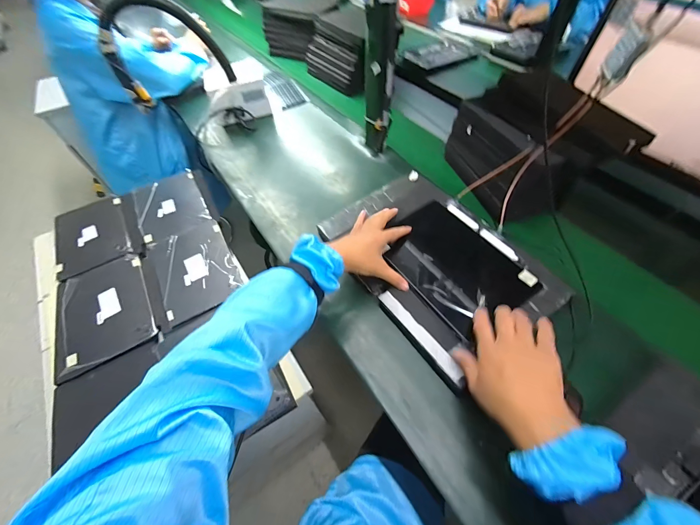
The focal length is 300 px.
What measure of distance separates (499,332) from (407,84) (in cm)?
106.5

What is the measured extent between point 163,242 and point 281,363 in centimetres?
44.6

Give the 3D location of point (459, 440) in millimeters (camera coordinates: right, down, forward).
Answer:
(151, 246, 419)

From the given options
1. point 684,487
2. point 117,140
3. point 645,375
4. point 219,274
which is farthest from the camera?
point 117,140

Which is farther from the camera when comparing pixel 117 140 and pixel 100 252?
pixel 117 140

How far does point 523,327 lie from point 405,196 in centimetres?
34.7

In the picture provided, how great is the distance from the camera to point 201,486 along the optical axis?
24.5 centimetres

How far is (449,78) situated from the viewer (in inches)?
42.72

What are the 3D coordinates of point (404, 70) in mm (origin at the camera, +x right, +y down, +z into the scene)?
(197, -699, 1100)

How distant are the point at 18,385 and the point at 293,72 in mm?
1543

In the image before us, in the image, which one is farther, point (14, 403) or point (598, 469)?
point (14, 403)

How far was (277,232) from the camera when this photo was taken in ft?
2.11

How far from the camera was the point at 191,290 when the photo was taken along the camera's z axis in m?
0.68

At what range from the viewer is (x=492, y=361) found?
1.184 ft

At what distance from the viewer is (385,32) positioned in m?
0.56

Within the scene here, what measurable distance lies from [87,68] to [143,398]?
1055mm

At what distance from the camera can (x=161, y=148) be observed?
1089 mm

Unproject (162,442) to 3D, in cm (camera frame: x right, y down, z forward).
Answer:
(-15.3, 14.7, 24.8)

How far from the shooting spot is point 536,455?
0.938ft

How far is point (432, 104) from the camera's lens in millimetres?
1155

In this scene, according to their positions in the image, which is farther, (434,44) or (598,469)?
(434,44)

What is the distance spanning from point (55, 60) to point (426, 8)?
1306 mm

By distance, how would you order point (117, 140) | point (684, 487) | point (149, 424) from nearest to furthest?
1. point (149, 424)
2. point (684, 487)
3. point (117, 140)
